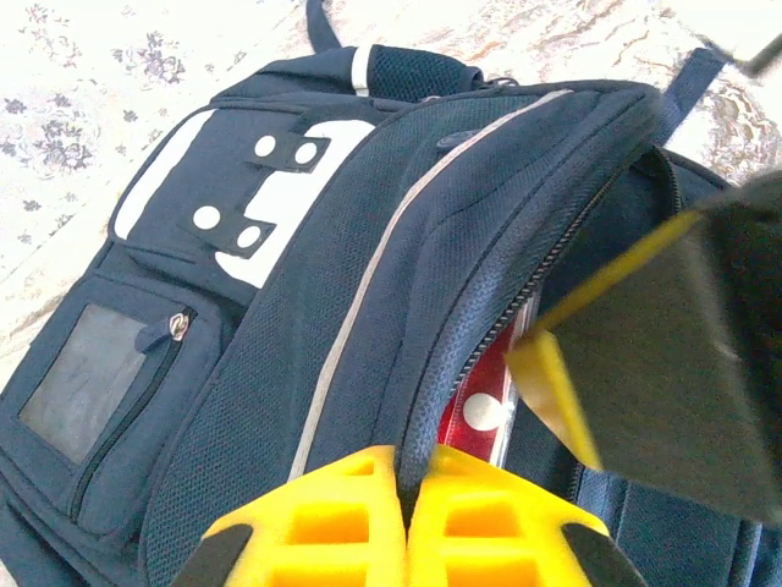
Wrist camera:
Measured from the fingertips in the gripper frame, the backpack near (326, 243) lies 0.029 metres left, 0.003 metres up and 0.118 metres forward.
